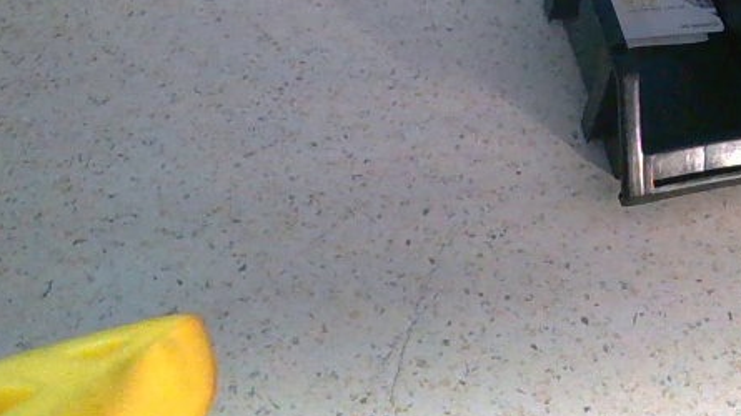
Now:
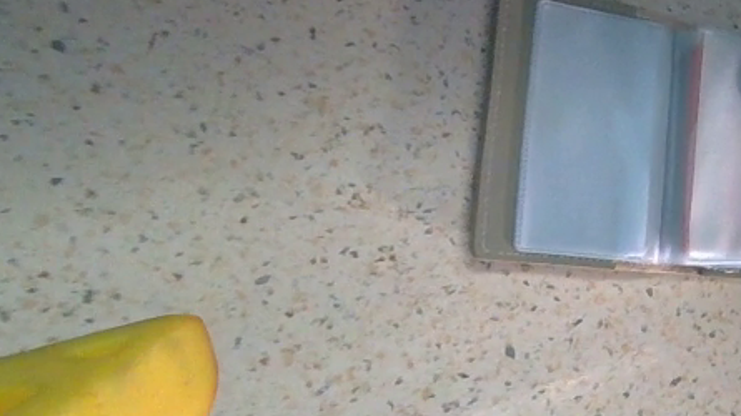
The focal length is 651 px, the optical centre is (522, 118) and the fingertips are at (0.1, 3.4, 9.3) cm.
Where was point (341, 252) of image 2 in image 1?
out of view
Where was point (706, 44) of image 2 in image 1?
out of view
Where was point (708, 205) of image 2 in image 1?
out of view
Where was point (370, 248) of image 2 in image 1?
out of view
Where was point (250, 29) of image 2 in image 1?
[691, 312]
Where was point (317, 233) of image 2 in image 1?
out of view
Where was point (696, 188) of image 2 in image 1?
out of view
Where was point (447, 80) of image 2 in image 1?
out of view
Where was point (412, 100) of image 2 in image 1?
out of view
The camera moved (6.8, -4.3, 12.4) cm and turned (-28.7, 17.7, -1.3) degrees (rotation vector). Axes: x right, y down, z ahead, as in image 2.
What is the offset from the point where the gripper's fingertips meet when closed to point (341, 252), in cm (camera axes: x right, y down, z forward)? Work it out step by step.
Match in image 1: out of view, so can't triangulate
Depth by eye ≈ 21.6 cm
Right of the camera = (x - centre x) * depth / focal length = (341 - 522) * 21.6 / 651 = -6.0 cm
Down from the camera = (y - centre y) * depth / focal length = (252 - 118) * 21.6 / 651 = 4.4 cm
From the fingertips = (right, down, depth) - fingertips = (-6.0, 4.4, 21.6) - (0.1, 3.4, 9.3) = (-6.1, 1.0, 12.3) cm
Is that point where the fingertips would close? no
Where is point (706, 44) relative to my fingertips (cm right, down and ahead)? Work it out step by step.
Match in image 1: out of view, so can't triangulate
Depth by eye ≈ 26.6 cm
Right of the camera = (x - centre x) * depth / focal length = (706 - 522) * 26.6 / 651 = 7.5 cm
Down from the camera = (y - centre y) * depth / focal length = (44 - 118) * 26.6 / 651 = -3.0 cm
From the fingertips = (right, down, depth) - fingertips = (7.5, -3.0, 26.6) - (0.1, 3.4, 9.3) = (7.4, -6.4, 17.3) cm
Is that point where the fingertips would close? no
